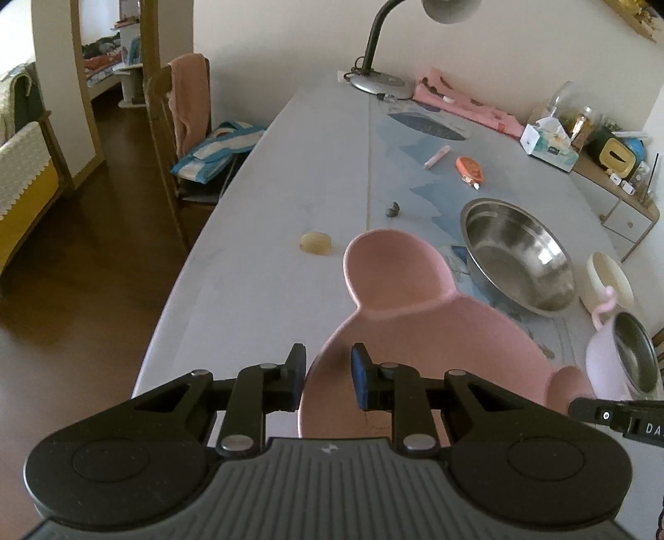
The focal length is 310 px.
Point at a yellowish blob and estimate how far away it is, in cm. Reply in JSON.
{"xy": [316, 243], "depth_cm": 34.4}
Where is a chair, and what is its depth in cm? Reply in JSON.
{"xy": [161, 131], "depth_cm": 68.6}
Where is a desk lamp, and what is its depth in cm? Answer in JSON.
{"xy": [381, 83], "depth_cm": 72.8}
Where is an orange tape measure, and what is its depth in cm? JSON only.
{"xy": [470, 168], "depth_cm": 51.1}
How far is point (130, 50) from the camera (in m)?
1.789
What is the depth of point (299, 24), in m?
0.767
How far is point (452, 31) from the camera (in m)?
0.716
